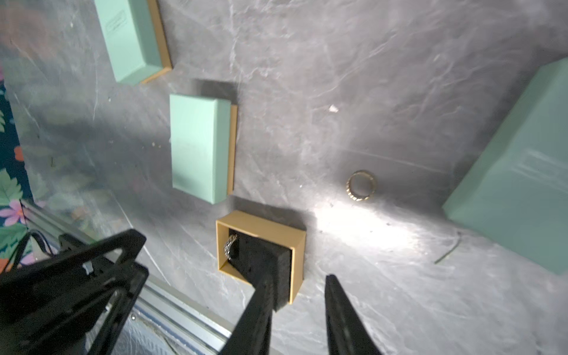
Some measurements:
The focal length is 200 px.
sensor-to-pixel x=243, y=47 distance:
6.4 inches
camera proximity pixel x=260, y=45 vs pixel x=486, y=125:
Pixel x=486, y=125
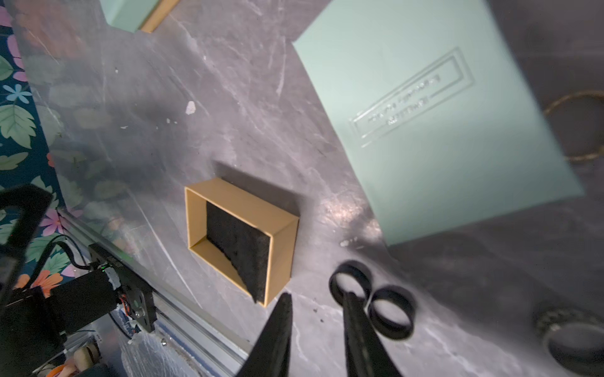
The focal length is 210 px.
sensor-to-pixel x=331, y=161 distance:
4.4 inches
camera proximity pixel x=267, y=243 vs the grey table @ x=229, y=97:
Pixel x=267, y=243
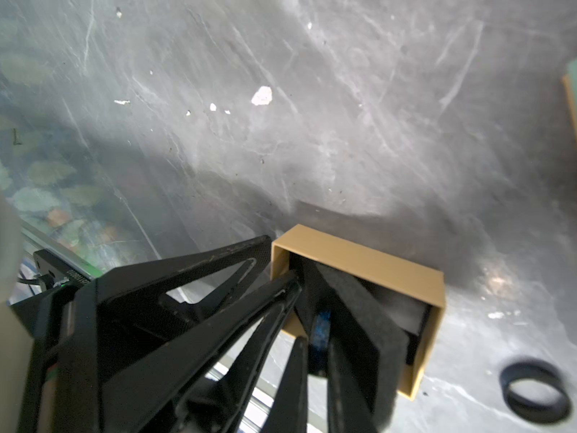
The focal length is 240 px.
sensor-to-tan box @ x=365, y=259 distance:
4.4 inches
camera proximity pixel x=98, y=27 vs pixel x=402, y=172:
Pixel x=402, y=172
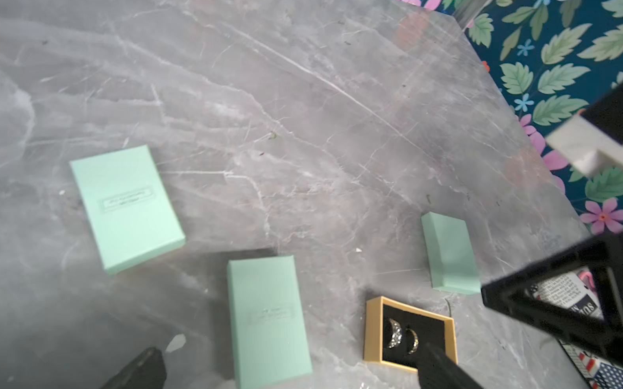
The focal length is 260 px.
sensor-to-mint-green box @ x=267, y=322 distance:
7.0 inches
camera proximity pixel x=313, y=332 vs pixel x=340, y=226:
Pixel x=313, y=332
